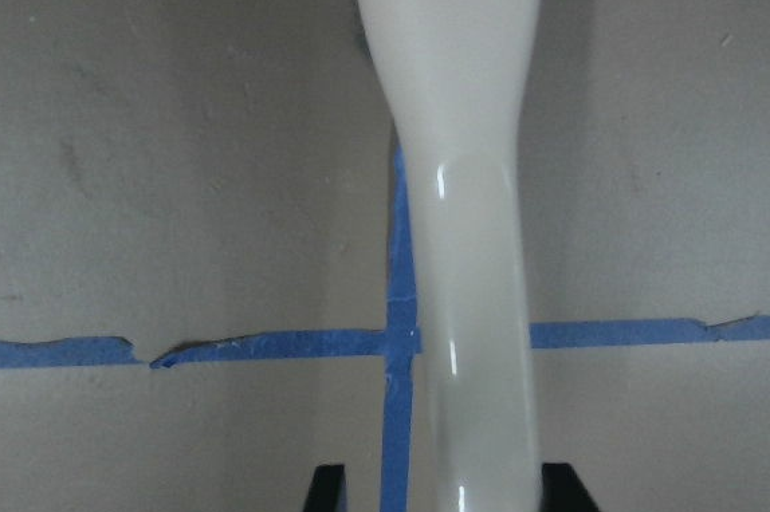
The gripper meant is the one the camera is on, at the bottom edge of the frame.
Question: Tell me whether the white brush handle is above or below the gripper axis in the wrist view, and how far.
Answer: Target offset 11.0 cm up.

